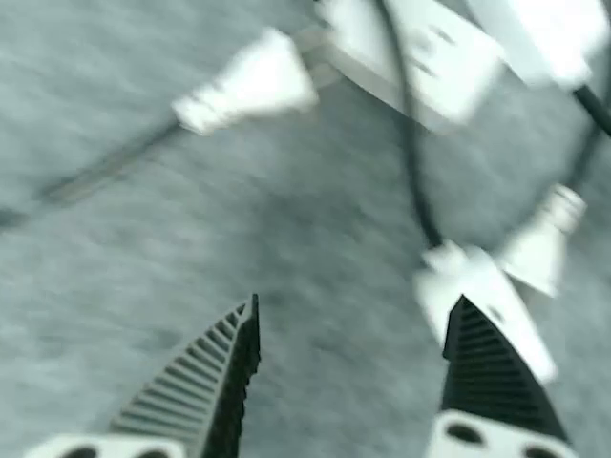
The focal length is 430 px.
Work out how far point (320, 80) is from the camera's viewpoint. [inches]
Depth: 5.9 inches.
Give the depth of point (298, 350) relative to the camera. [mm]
Approximately 157 millimeters.
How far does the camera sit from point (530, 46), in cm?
Point (530, 46) sits about 14.8 centimeters away.
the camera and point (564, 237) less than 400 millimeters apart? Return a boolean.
True
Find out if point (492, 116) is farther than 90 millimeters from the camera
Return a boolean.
True
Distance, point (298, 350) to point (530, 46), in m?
Approximately 0.133 meters.
